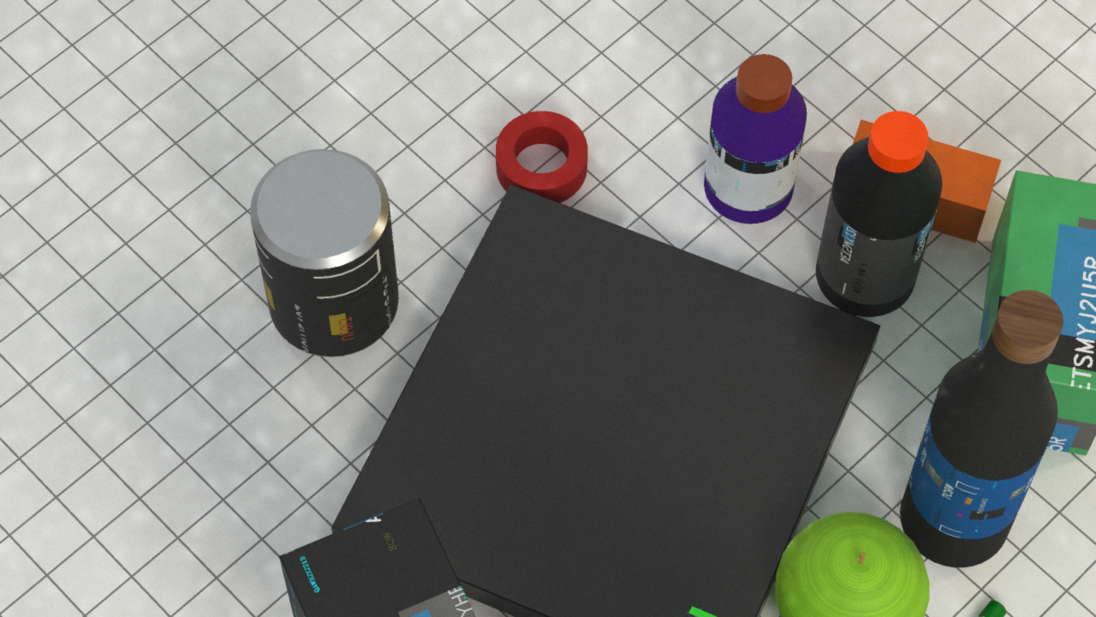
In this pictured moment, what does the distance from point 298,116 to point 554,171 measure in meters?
0.161

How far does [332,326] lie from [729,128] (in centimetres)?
24.5

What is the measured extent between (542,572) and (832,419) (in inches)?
7.18

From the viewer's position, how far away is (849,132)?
1448 millimetres

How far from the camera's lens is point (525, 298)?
4.495ft

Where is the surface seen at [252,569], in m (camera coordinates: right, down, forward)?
(-0.159, 0.141, 1.315)

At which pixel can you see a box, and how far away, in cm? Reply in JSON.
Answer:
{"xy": [614, 422], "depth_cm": 133.4}

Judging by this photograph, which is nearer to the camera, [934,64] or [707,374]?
[707,374]

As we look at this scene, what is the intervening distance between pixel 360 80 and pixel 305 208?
0.190 meters

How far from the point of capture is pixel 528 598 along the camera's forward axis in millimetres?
1285

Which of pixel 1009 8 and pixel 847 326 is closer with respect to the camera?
pixel 847 326

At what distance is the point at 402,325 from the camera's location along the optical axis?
1385mm

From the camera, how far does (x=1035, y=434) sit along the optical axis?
1189mm

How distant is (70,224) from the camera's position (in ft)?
4.643

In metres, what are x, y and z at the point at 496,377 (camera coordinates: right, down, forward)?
(-0.029, 0.038, 1.347)

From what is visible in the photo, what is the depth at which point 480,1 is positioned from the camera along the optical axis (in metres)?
1.491

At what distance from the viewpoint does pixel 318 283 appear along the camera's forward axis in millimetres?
1294
